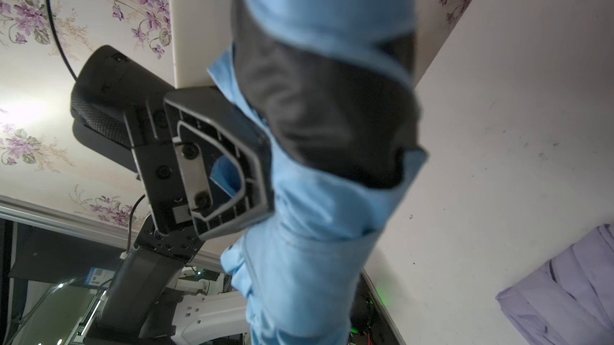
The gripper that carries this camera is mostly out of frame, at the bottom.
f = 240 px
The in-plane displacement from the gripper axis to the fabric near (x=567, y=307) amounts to 24 centimeters to the right and 8 centimeters down.
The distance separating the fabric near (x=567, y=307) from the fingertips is 26 centimeters.
